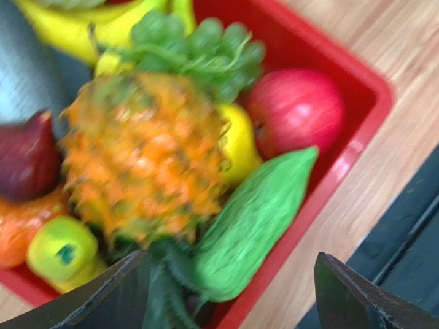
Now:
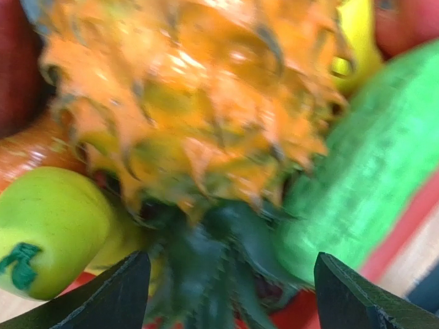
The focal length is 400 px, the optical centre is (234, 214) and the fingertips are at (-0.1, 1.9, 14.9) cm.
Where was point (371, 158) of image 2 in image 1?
[247, 217]
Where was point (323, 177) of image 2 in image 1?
[221, 229]
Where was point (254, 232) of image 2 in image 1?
[176, 257]
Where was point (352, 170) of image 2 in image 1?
[236, 224]
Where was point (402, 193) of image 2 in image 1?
[267, 238]
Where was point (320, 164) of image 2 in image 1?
[218, 220]
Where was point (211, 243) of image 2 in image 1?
[154, 264]
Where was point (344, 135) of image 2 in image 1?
[233, 204]
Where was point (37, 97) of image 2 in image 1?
[54, 182]
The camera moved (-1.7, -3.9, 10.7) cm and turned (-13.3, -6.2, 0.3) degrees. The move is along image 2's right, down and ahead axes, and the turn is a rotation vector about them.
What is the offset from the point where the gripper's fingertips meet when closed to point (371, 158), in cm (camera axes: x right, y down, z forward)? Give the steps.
In image 1: (247, 217)
Lens distortion: small
Corrected for the turn = (247, 217) rotated by (13.3, 6.2, -0.3) degrees = (292, 122)
Disparity in x = 292 - 371 = -79 px
Pixels from centre = 292 - 234 = 58 px
Depth = (focal length * move right - pixels from centre * move ahead) / disparity = (400 * (-1.7) - 58 * 10.7) / (-79) = (-680 - 620.6) / (-79) = -1300.6 / (-79) = 16.5 cm
Right of the camera = (x - centre x) * depth / focal length = (371 - 234) * 16.5 / 400 = 5.7 cm
Down from the camera = (y - centre y) * depth / focal length = (158 - 214) * 16.5 / 400 = -2.3 cm
Offset = (right, down, depth) - fingertips = (5.7, -2.3, 16.5) - (-0.1, 1.9, 14.9) = (5.8, -4.2, 1.6) cm
Between the fingers? no
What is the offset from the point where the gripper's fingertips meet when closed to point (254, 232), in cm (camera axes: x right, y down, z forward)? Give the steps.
In image 1: (176, 257)
Lens distortion: small
Corrected for the turn = (176, 257) rotated by (13.3, 6.2, -0.3) degrees = (220, 164)
Disparity in y = 164 - 232 = -68 px
Pixels from centre = 164 - 214 = -50 px
Depth = (focal length * move down - pixels from centre * move ahead) / disparity = (400 * (-3.9) - (-50) * 10.7) / (-68) = (-1560 - (-535)) / (-68) = -1025 / (-68) = 15.1 cm
Right of the camera = (x - centre x) * depth / focal length = (254 - 234) * 15.1 / 400 = 0.8 cm
Down from the camera = (y - centre y) * depth / focal length = (232 - 214) * 15.1 / 400 = 0.7 cm
Offset = (right, down, depth) - fingertips = (0.8, 0.7, 15.1) - (-0.1, 1.9, 14.9) = (0.9, -1.2, 0.2) cm
Between the fingers? maybe
